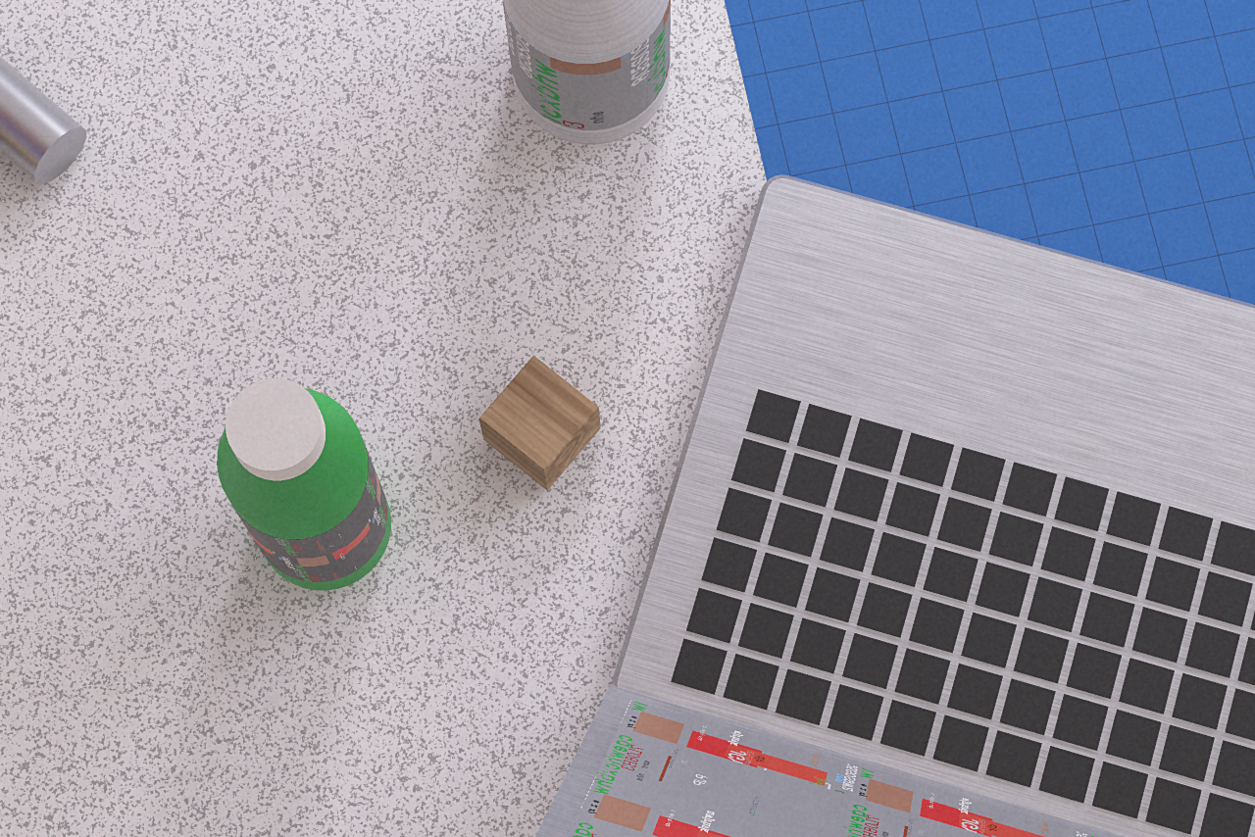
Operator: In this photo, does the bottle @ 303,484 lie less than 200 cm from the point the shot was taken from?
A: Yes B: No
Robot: A
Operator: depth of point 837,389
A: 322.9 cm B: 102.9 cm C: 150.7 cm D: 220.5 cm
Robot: B
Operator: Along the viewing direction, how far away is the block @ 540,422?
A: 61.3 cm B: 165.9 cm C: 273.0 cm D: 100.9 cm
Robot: D
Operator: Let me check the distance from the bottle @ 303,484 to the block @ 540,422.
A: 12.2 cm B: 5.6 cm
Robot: A
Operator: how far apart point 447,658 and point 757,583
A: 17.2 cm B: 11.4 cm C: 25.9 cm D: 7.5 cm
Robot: B
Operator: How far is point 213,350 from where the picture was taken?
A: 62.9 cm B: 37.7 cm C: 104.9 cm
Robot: C
